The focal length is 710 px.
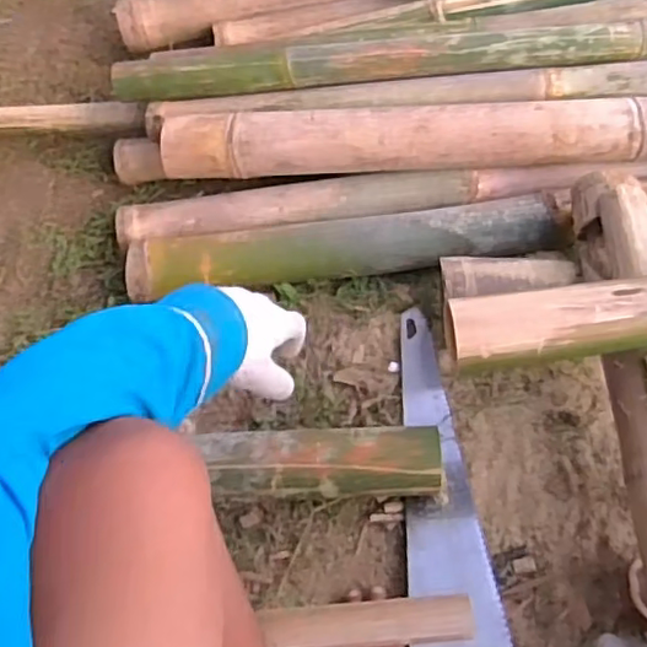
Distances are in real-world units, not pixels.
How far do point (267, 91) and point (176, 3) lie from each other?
346mm

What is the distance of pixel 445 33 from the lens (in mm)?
1012

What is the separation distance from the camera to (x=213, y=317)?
0.57m

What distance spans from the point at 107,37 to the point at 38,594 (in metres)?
1.30

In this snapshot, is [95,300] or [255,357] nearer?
[255,357]

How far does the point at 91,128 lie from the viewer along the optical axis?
117.1cm

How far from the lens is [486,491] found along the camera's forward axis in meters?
0.85

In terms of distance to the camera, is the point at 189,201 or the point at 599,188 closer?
the point at 599,188

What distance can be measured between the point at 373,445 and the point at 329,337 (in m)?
0.22

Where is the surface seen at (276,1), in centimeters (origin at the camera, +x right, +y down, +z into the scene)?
(-8.5, -57.5, 121.8)

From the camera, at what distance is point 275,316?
26.94 inches

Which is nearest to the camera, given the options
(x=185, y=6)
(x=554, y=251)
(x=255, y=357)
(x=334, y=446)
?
(x=255, y=357)

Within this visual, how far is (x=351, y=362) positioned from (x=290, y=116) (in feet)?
1.15

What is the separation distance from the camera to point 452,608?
2.026 feet

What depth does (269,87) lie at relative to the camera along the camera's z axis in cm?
102.9

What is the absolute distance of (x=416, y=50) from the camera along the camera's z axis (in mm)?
990

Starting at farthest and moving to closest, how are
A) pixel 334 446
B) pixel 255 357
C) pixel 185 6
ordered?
pixel 185 6 → pixel 334 446 → pixel 255 357

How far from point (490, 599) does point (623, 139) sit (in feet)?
1.99

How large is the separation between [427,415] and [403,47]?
521mm

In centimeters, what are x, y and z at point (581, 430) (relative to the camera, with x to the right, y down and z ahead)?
(30.8, 12.5, 85.0)

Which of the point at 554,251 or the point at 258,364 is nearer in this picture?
the point at 258,364

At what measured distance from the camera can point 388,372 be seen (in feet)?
3.13

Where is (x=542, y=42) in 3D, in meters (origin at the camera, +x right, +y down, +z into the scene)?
(0.318, -0.408, 0.960)
